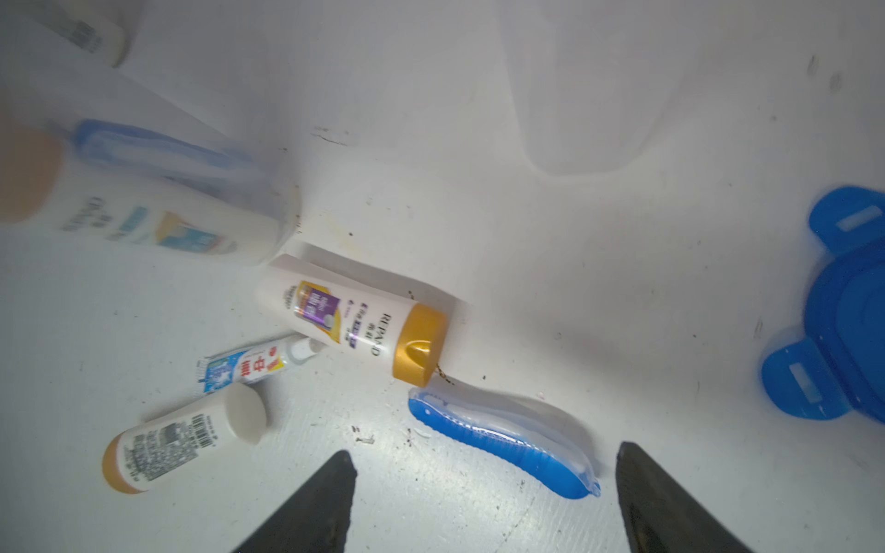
Forward distance along the gripper's axis, fingertips to the empty cup @ (579, 143) (meters)? Round it. Digits only.

0.14

Forward distance along the gripper's axis, fingertips to the loose toothbrush @ (503, 440) (meters)? Round it. Digits only.

0.05

Gripper-to-empty cup @ (579, 143) alignment offset, please. Answer in meters. Round it. Digits only. Count right and down as positive.

0.06, -0.08

Please check if the fingers are aligned to the loose toothbrush @ (503, 440) within 0.03 m.

no

